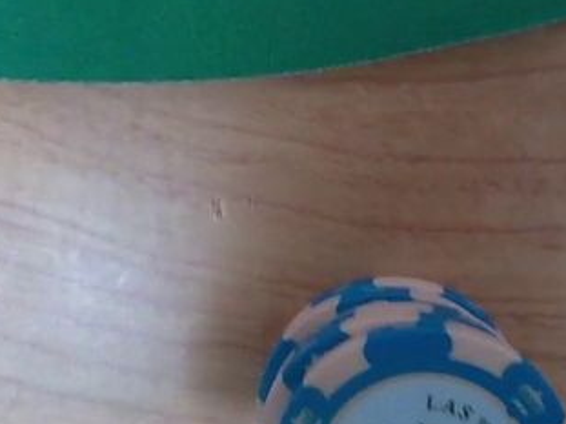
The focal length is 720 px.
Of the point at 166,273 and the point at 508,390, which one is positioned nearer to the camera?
the point at 508,390

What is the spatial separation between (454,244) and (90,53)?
0.06m

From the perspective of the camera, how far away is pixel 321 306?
0.341ft

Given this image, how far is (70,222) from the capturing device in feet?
0.37

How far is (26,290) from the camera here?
0.12 metres

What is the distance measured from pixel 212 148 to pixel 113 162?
1.5 centimetres

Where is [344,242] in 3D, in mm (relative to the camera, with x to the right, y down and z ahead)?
(9, 5, 106)

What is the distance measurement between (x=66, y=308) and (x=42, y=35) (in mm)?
41

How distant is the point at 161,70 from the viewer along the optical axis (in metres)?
0.10

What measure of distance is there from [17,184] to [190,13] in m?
0.04

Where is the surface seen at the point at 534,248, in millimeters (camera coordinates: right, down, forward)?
(37, 5, 102)

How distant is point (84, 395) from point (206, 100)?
0.05 m

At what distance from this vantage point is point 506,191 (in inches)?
3.97

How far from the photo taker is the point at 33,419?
122 millimetres

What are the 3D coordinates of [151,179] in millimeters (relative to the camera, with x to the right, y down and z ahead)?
(-19, -5, 109)

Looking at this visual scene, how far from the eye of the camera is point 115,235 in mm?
112

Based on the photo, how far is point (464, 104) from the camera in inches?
3.90

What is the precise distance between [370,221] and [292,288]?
0.053 ft

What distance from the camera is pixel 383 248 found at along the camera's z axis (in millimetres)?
106

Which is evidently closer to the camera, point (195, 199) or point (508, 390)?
point (508, 390)
